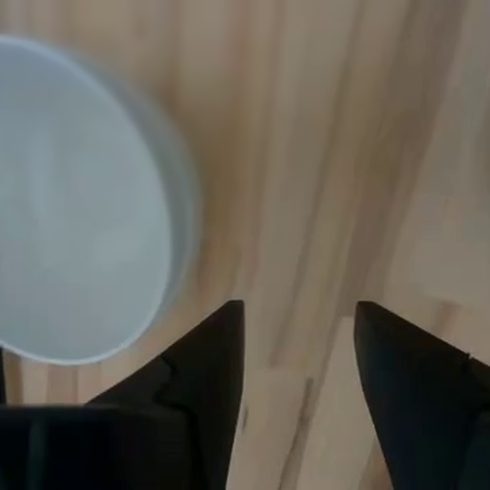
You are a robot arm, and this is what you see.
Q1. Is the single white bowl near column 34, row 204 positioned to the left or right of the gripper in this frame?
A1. left

